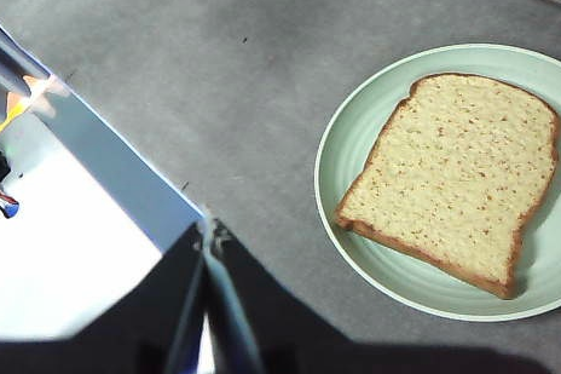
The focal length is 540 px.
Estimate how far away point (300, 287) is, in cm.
39.6
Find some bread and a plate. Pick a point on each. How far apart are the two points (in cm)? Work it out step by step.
Bread: at (452, 183), depth ≈ 36.2 cm
Plate: at (551, 264), depth ≈ 33.8 cm
Offset across the image ≈ 7.0 cm
Depth offset = 36.2 - 33.8 = 2.4 cm
Total distance = √(offset across the image² + depth offset²) = √(7.0² + 2.4²) = 7.4 cm
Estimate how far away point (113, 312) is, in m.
0.086
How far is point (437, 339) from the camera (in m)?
0.347
